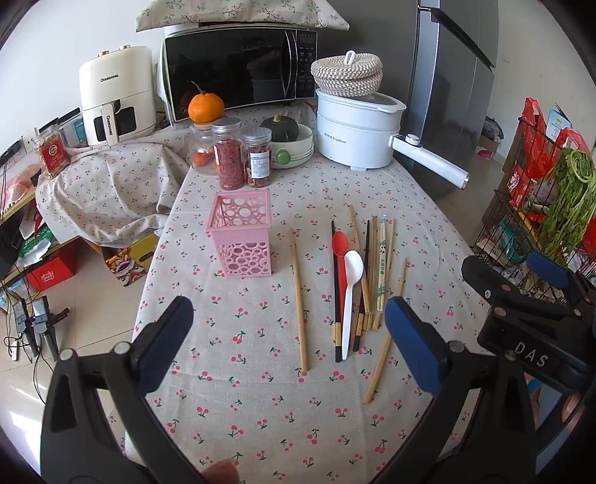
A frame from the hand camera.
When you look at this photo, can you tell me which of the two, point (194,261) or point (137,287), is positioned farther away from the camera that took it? point (137,287)
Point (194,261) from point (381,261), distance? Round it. 0.29 m
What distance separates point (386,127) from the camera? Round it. 0.45 m
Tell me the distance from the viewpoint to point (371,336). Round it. 0.25 m
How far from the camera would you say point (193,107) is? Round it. 0.42 m
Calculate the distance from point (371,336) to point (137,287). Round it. 0.72 m
